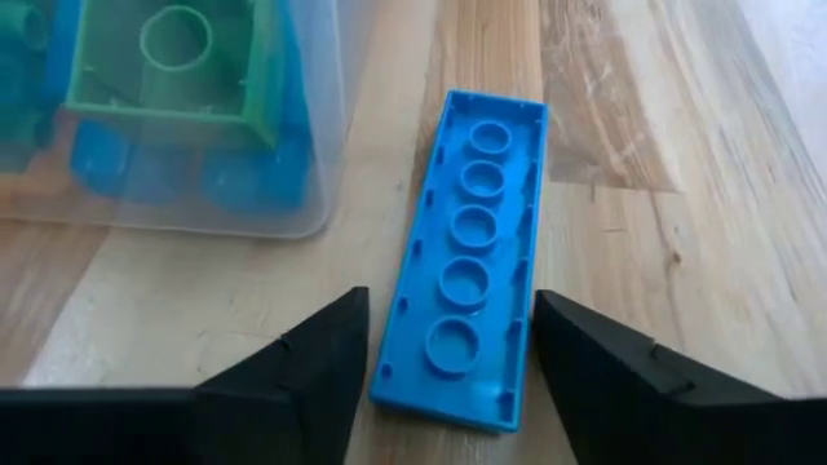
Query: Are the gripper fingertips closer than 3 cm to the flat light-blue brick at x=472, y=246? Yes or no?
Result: Yes.
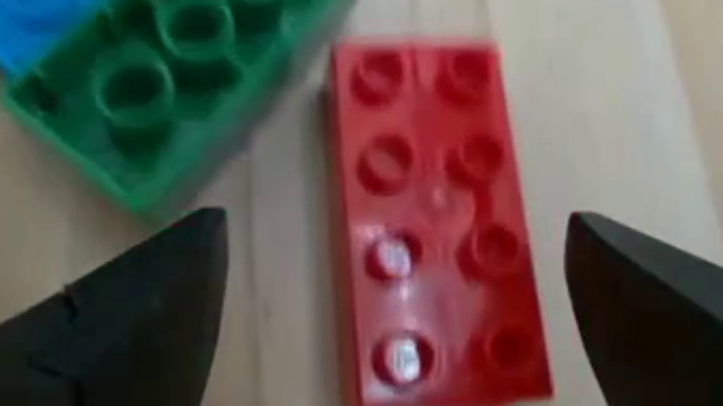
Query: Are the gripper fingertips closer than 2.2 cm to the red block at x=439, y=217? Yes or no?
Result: Yes.
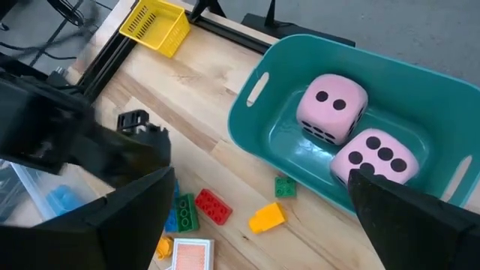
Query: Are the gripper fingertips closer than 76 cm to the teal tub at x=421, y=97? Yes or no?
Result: Yes.
